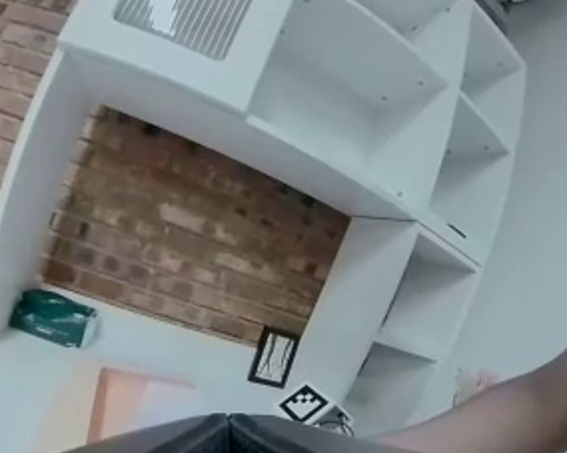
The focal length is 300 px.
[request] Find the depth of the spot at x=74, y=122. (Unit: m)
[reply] Approximately 0.493 metres
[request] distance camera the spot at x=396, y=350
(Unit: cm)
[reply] Approximately 82.9 centimetres
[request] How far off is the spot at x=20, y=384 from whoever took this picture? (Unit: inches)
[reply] Approximately 12.2 inches
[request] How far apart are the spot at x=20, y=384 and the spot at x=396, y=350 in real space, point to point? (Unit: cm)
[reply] Approximately 90.6 centimetres
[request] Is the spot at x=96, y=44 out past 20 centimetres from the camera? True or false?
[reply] True
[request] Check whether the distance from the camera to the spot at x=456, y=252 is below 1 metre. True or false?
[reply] True
